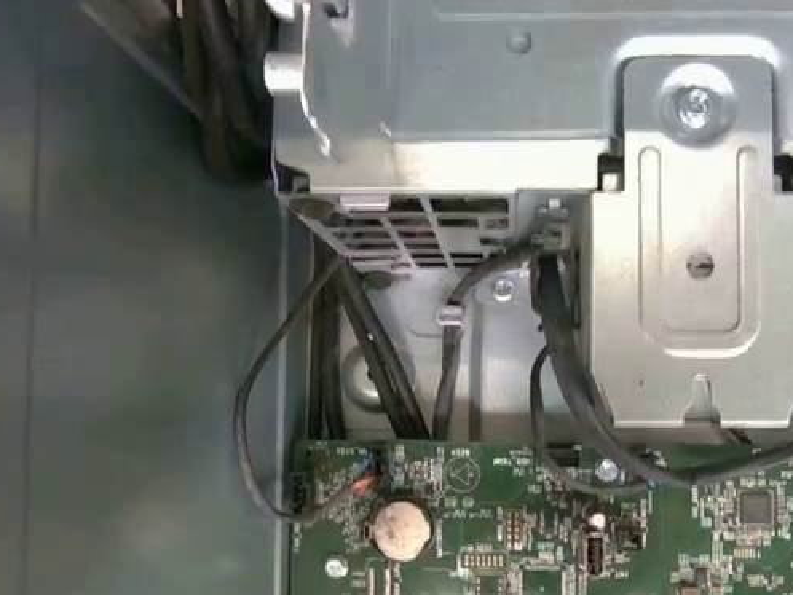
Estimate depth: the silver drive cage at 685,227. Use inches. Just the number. 5.6
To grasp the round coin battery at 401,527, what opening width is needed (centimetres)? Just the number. 2.0
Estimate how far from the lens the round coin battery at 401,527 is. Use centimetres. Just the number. 21.6
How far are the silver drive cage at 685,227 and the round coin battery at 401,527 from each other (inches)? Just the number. 5.3
